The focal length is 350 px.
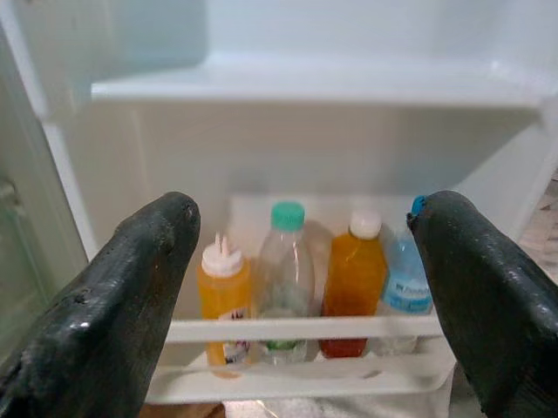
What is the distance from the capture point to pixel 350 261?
0.35 meters

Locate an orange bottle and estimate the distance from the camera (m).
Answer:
(353, 282), 0.359 m

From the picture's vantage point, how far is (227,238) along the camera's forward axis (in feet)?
1.15

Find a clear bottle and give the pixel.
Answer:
[285,282]

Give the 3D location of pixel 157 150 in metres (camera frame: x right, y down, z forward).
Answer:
(-0.102, -0.046, 0.296)

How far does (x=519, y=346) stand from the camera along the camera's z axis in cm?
6.1

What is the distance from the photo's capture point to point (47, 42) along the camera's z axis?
186mm

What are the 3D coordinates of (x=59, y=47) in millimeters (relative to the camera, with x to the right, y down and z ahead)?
(-120, -87, 192)

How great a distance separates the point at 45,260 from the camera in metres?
0.43

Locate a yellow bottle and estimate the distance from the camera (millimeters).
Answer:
[222,300], 333 millimeters

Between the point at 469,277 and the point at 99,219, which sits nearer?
the point at 469,277

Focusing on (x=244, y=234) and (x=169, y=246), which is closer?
(x=169, y=246)

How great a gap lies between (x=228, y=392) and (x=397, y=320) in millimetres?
200

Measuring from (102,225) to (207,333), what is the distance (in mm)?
151

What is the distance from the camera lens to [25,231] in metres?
0.41

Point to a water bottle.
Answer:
(403,292)

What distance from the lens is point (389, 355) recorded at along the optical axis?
1.287 ft

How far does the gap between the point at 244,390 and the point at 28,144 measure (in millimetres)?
333

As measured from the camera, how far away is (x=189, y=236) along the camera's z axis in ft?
0.30

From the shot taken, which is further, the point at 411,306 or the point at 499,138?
the point at 411,306

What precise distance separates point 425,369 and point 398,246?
0.16 metres
